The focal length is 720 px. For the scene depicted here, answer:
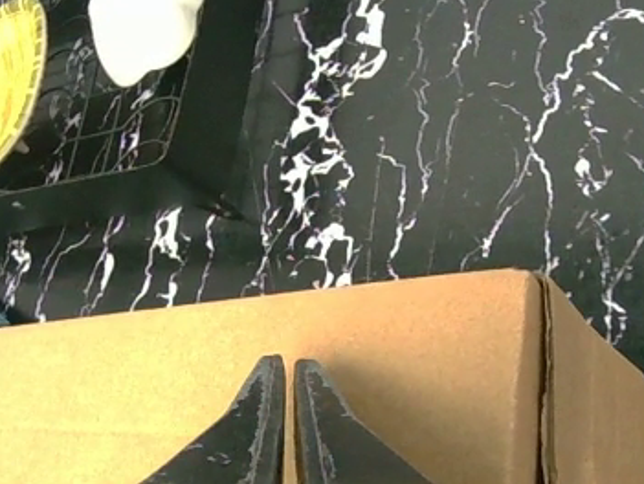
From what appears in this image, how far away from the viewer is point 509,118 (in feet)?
1.209

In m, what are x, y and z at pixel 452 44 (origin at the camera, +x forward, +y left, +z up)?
(0.405, -0.071, 0.108)

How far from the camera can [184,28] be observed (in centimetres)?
48.8

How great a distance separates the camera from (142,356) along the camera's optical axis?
18.3 cm

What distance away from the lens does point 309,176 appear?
42.6cm

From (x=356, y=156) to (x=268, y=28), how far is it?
0.139 meters

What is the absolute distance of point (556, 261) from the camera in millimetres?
327

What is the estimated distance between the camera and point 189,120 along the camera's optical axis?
0.397 metres

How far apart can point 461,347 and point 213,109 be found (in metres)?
0.312

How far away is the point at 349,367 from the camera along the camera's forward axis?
144mm

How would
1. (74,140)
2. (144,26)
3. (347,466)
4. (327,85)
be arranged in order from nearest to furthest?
(347,466) → (327,85) → (144,26) → (74,140)

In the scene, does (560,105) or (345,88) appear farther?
(345,88)

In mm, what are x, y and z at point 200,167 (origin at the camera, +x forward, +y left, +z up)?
(404, 68, 41)

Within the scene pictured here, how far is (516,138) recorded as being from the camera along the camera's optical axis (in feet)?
1.186

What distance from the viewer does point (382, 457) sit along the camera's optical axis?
0.092 m

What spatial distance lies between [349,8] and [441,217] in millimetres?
167

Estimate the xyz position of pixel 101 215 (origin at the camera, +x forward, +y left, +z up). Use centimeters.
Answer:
(47.0, 14.5, 1.7)

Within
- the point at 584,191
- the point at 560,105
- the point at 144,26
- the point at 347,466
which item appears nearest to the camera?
the point at 347,466

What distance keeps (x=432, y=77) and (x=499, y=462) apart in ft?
1.029

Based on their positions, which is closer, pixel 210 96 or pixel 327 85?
pixel 210 96

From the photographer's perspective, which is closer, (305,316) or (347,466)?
(347,466)

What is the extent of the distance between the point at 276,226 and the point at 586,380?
29.1 cm
